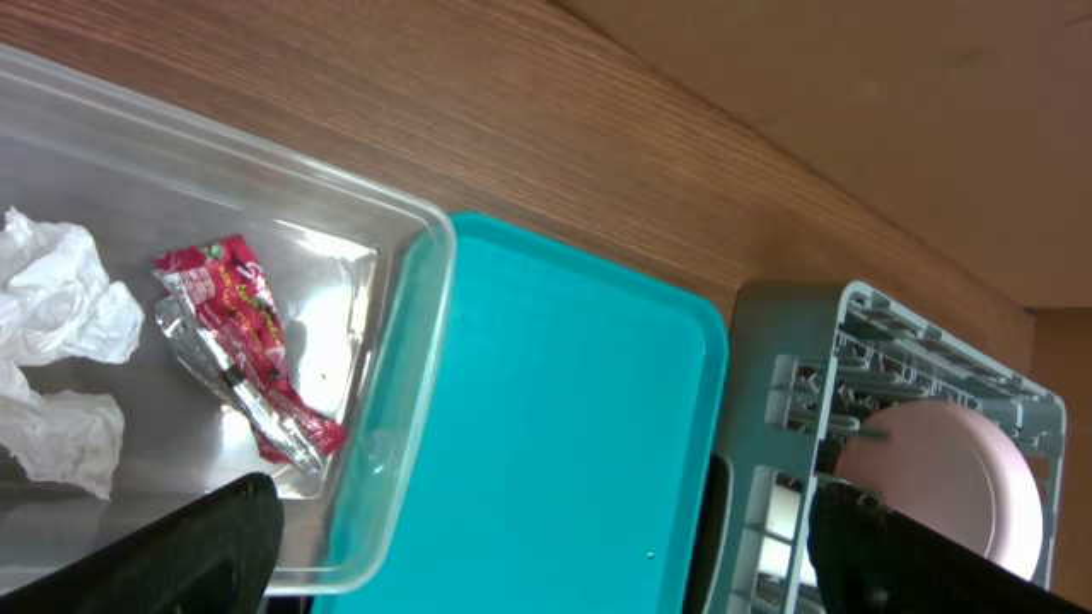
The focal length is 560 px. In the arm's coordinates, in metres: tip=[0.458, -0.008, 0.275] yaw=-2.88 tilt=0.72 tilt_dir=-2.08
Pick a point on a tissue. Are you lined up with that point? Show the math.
Tissue: at (70, 314)
Going straight down, the gripper lands at: (303, 375)
Offset right in the picture ≈ -0.107 m
Offset up in the picture ≈ 0.035 m
Picture right, in the arm's axes = (cos(yaw), sin(yaw)) = (cos(-2.88), sin(-2.88)) = (-0.966, -0.259)
Picture up, in the arm's axes = (-sin(yaw), cos(yaw)) = (0.259, -0.966)
Move = offset right · picture right + offset up · picture up = -0.107 · (-0.966, -0.259) + 0.035 · (0.259, -0.966) = (0.112, -0.006) m
New position = tip + move = (0.458, -0.008) + (0.112, -0.006) = (0.570, -0.014) m
Length of the move = √(0.112² + (-0.006)²) = 0.112 m
Lined up (within 0.02 m)? 0.112 ≥ 0.02, so no
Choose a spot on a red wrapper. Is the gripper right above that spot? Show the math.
Red wrapper: at (214, 272)
Going straight down, the gripper lands at: (303, 375)
Offset right in the picture ≈ -0.049 m
Offset up in the picture ≈ 0.058 m
Picture right, in the arm's axes = (cos(yaw), sin(yaw)) = (cos(-2.88), sin(-2.88)) = (-0.966, -0.259)
Picture up, in the arm's axes = (-sin(yaw), cos(yaw)) = (0.259, -0.966)
Move = offset right · picture right + offset up · picture up = -0.049 · (-0.966, -0.259) + 0.058 · (0.259, -0.966) = (0.062, -0.043) m
New position = tip + move = (0.458, -0.008) + (0.062, -0.043) = (0.520, -0.051) m
Length of the move = √(0.062² + (-0.043)²) = 0.075 m
Lined up (within 0.02 m)? 0.075 ≥ 0.02, so no
